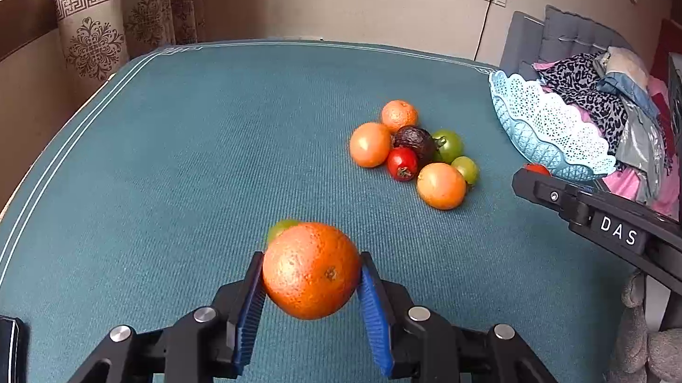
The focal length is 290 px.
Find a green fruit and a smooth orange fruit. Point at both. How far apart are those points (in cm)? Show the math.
Green fruit: pixel (465, 165), depth ~ 23.1 cm
Smooth orange fruit: pixel (311, 265), depth ~ 9.9 cm
Difference in the image plane ~ 14.6 cm
Depth difference = 23.1 - 9.9 = 13.2 cm
Total distance = sqrt(difference in the image plane**2 + depth difference**2) = sqrt(14.6**2 + 13.2**2) = 19.7 cm
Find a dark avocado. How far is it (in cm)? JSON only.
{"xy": [412, 138], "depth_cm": 23.4}
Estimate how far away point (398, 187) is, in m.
0.240
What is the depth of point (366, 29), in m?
1.301
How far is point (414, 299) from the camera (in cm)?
17.0
